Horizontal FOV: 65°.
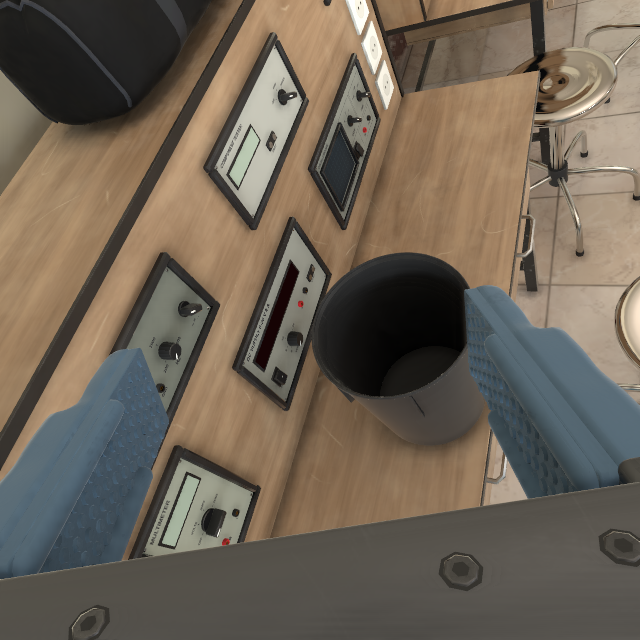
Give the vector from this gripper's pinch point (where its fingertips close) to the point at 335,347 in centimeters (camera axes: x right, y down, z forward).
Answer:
(2.9, 3.3, 66.6)

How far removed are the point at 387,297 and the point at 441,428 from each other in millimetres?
231

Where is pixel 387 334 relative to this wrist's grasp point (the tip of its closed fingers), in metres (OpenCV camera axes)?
(0.127, 0.015, 0.773)

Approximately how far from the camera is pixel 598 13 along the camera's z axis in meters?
2.37

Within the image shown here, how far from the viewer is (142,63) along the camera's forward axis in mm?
670

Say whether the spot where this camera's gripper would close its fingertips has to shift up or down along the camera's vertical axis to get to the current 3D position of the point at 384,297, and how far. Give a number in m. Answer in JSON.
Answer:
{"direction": "up", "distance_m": 0.050}

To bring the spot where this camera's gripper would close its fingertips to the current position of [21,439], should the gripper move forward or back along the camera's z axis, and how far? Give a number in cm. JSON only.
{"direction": "forward", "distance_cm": 35.1}

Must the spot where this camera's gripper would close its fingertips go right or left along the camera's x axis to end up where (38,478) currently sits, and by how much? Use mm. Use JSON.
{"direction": "left", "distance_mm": 52}

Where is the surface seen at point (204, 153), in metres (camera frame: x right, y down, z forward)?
(-0.164, -0.236, 0.718)

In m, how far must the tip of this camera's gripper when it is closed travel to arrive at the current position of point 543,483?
0.07

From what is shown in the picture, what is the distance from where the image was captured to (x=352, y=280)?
805 mm

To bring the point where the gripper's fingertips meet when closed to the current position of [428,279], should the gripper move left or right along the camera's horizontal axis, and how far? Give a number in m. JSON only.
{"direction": "right", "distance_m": 0.174}

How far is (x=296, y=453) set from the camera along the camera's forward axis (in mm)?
977

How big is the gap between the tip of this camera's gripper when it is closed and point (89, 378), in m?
0.49

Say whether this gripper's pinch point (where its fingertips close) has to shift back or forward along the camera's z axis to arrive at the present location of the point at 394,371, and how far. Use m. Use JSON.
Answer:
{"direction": "forward", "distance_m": 0.825}

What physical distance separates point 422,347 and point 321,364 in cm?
31.3

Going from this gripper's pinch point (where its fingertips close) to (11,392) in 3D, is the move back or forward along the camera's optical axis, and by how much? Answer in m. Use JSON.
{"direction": "forward", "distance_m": 0.360}

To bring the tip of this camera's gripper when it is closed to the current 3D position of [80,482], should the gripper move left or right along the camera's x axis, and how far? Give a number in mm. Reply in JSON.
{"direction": "left", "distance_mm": 45}

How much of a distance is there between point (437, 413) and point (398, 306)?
0.700ft

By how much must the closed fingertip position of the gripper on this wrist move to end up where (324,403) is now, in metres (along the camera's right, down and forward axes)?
(0.012, 0.155, 0.856)
